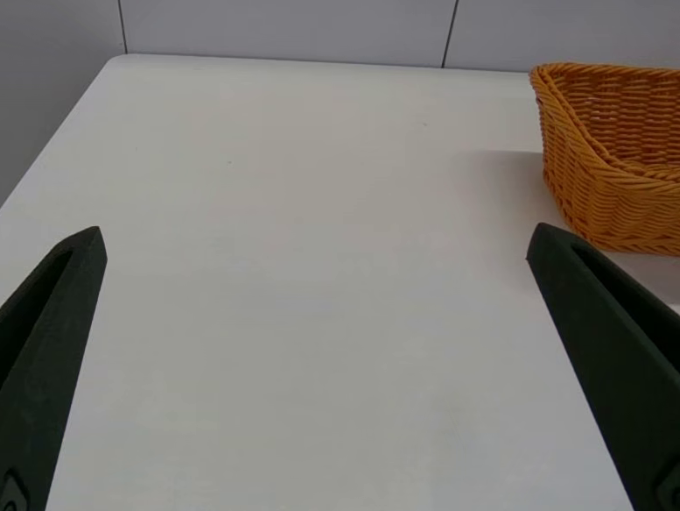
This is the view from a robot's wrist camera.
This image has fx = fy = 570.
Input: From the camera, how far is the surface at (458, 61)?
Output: 756 millimeters
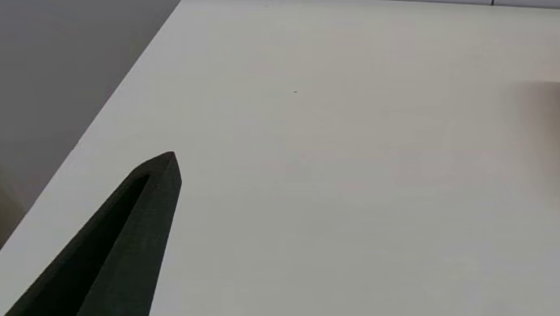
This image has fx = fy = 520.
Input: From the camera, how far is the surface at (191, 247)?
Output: 374 millimeters
